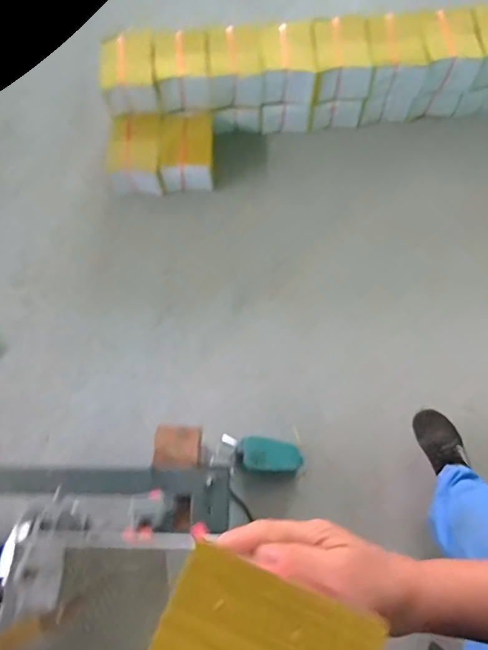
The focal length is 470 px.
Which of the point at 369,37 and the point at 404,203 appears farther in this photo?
the point at 404,203

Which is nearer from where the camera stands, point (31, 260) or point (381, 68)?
point (381, 68)

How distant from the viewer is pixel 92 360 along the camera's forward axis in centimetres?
127.6

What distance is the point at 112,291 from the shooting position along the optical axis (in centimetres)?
133.4

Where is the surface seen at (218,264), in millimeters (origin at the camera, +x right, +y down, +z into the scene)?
(-79, -184, 1418)

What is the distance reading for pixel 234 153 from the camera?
4.801 ft

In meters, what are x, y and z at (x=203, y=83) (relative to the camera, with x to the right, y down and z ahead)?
(-0.117, -0.687, 1.326)

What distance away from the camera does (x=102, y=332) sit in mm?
1292

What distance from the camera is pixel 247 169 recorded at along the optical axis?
4.838 ft

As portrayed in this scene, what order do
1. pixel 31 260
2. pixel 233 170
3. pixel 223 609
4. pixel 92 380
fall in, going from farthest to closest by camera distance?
1. pixel 31 260
2. pixel 233 170
3. pixel 92 380
4. pixel 223 609

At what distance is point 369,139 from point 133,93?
75.6 centimetres

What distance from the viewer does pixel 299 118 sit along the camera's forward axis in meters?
1.464

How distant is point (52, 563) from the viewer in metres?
0.444

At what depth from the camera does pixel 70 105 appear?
5.544 feet

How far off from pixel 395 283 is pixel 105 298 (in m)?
0.923

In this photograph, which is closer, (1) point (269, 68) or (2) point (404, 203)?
(1) point (269, 68)

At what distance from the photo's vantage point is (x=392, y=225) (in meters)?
1.590

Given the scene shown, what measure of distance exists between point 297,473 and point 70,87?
5.034 feet

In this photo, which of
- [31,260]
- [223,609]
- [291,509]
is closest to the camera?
[223,609]

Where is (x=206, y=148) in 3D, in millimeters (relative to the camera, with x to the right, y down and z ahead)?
(-114, -540, 1424)

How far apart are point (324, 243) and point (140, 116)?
2.294 feet

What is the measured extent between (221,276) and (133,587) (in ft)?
3.436

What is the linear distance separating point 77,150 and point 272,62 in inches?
30.78
